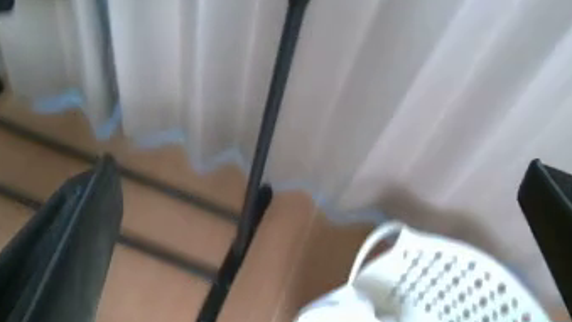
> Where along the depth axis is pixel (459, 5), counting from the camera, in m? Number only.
0.845
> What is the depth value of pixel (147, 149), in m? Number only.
1.391
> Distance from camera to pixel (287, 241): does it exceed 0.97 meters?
Yep
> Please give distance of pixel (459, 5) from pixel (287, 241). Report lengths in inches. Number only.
26.9
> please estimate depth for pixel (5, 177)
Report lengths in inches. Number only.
49.9
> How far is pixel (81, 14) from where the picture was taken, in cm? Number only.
109.1
